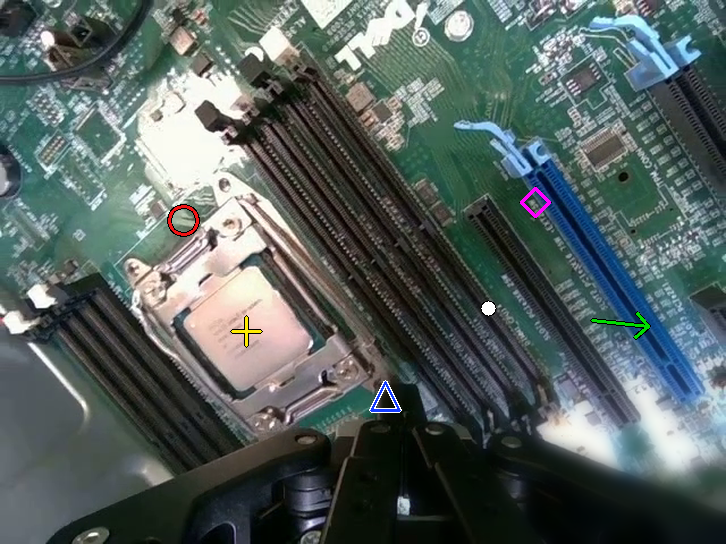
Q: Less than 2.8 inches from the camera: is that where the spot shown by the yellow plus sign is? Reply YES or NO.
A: NO
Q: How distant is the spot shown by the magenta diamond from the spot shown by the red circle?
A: About 5.0 inches
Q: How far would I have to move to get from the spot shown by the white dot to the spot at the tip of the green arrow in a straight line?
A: About 1.9 inches
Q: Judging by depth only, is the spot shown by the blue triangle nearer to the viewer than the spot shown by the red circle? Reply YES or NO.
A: YES
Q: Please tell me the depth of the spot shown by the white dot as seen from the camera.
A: About 6.0 inches
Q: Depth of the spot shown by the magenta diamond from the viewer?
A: About 5.6 inches
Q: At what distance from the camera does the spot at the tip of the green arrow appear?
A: About 5.4 inches
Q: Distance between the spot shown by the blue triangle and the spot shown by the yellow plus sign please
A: About 2.4 inches
